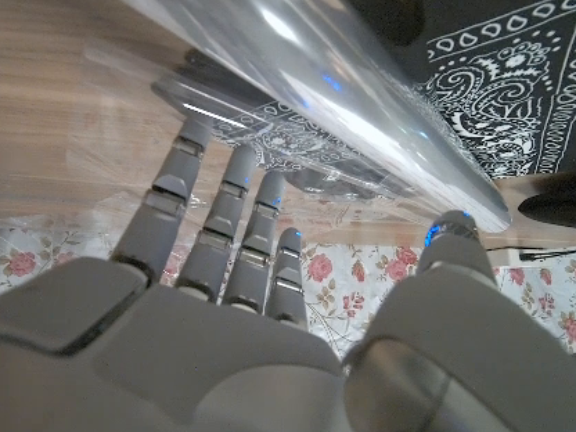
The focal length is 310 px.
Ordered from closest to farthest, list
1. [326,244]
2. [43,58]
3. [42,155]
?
[43,58]
[42,155]
[326,244]

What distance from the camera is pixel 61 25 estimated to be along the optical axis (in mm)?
146

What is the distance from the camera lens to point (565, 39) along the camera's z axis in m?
0.167

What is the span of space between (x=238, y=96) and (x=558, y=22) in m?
0.161

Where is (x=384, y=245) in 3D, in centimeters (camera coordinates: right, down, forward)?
(25.0, 7.4, 82.0)

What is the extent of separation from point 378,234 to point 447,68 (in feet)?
1.683

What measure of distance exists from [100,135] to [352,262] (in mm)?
657

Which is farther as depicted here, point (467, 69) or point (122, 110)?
point (122, 110)

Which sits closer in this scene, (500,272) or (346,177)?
(346,177)

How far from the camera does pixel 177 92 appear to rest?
0.191 m

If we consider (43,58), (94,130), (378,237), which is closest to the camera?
(43,58)

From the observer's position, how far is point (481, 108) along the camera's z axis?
22.0 centimetres

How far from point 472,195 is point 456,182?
0.150 ft

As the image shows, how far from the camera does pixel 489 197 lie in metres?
0.308

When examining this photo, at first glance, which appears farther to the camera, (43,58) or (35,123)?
(35,123)

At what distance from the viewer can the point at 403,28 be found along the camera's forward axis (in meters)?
0.156

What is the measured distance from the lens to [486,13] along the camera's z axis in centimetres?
15.1

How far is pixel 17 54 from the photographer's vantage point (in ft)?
0.531

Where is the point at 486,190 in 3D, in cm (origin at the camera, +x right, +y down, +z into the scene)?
(18.3, -2.1, 29.8)

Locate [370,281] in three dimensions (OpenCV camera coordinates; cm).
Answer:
(20.9, 15.8, 79.4)

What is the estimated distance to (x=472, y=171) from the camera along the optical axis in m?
0.264

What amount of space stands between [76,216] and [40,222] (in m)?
0.095

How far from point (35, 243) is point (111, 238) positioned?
156 millimetres
